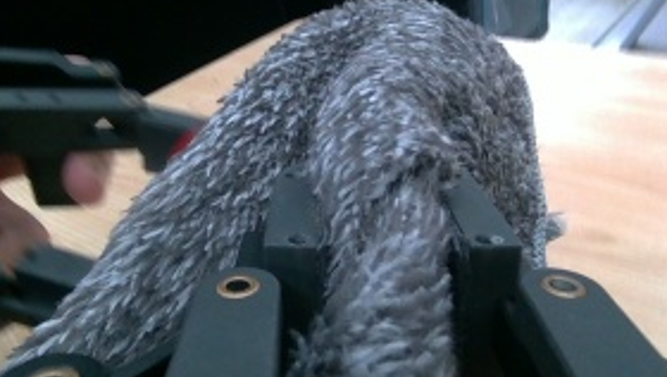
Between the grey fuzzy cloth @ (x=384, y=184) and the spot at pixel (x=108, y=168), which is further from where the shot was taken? The spot at pixel (x=108, y=168) sits farther back.
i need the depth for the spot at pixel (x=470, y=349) Somewhere near 7.8 centimetres.
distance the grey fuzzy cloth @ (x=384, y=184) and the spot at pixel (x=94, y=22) Roughly 109.1 centimetres.
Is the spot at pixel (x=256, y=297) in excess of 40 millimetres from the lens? yes
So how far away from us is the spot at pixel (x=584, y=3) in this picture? Maybe 231.1 centimetres.
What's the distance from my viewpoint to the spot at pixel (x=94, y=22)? About 100.3 centimetres from the camera.
